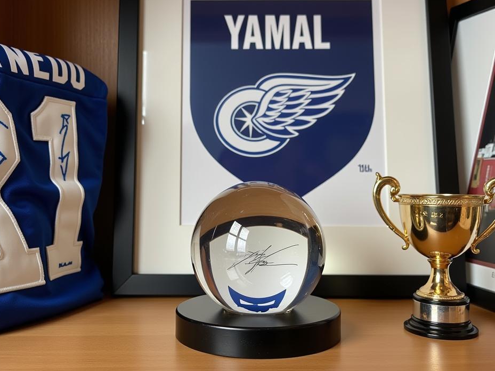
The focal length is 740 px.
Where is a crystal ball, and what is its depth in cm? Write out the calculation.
Position in the image: (258, 249)
Endpoints: (195, 225), (321, 272)
Apparent size = sqrt((321 - 195)^2 + (272 - 225)^2) = 134 px
Actual size ≈ 9.9 cm
Depth = focal length * actual size / apparent size = 740 * 9.9 / 134 = 54.7 cm
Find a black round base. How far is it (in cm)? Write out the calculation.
Position in the image: (259, 330)
Endpoints: (175, 328), (339, 330)
Apparent size = sqrt((339 - 175)^2 + (330 - 328)^2) = 164 px
Actual size ≈ 12.0 cm
Depth = focal length * actual size / apparent size = 740 * 12.0 / 164 = 54.1 cm
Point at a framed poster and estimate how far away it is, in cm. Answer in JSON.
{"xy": [280, 94], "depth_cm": 68.8}
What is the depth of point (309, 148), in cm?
68.4
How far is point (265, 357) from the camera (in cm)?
52.9
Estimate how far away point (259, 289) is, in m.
0.54
